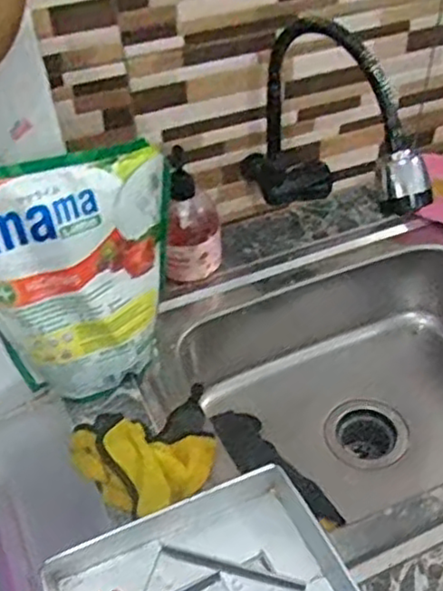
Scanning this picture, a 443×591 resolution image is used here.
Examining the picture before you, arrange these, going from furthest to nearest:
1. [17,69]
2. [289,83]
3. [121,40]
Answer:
[289,83], [121,40], [17,69]

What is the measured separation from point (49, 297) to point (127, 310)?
0.271 ft

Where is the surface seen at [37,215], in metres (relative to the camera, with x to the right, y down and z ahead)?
(-0.160, -0.067, 0.621)

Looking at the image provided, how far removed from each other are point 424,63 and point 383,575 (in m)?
0.646

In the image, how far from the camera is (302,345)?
1.007m

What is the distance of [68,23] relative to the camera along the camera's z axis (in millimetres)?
697

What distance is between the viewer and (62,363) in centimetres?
69.1

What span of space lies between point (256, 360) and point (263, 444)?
177 millimetres

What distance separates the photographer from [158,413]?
2.327 ft

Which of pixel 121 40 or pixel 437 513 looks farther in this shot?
pixel 121 40

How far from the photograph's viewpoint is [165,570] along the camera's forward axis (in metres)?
0.549

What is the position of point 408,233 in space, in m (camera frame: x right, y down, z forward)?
(0.262, -0.085, 0.944)

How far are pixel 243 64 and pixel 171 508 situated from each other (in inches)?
19.38

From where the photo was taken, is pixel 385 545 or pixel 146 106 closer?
pixel 385 545

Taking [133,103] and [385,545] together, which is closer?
[385,545]

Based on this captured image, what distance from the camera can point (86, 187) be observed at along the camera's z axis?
0.627 m

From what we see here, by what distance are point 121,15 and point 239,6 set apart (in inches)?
5.00

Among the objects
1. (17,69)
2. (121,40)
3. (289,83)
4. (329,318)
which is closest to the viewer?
(17,69)

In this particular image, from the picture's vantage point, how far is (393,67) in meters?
0.894

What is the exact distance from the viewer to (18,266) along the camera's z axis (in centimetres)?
63.1

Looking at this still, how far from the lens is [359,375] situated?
0.961 meters

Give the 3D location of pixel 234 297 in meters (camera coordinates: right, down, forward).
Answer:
(0.018, 0.006, 0.922)

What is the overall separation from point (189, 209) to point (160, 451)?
31.0cm
